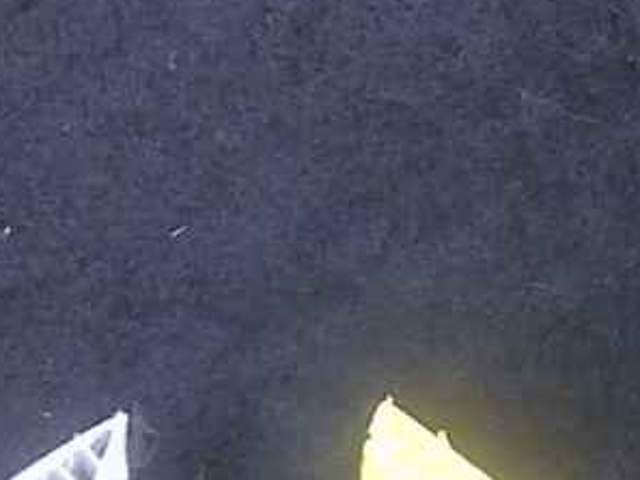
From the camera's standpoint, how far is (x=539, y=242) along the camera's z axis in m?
0.17

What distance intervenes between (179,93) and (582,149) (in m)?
0.07

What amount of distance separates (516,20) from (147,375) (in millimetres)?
85

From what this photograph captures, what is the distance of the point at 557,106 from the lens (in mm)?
172

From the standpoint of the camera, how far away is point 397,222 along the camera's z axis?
0.17m

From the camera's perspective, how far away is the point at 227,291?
0.16m

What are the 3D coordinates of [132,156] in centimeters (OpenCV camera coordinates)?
(-3.0, -1.3, 15.5)

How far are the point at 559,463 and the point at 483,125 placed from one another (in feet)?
0.20

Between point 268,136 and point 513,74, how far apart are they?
0.04m

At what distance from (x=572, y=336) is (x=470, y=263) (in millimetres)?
22

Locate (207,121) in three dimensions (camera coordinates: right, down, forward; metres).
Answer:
(-0.018, -0.019, 0.158)

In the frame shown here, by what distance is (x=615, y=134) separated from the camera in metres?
0.17

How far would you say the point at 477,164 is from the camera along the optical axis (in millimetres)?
169

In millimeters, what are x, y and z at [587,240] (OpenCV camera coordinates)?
(46, 0, 173)

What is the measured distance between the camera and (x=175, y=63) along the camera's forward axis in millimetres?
157

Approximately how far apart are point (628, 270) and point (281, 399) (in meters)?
0.07

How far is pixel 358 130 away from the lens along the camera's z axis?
16.4 cm

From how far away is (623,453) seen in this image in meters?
0.17
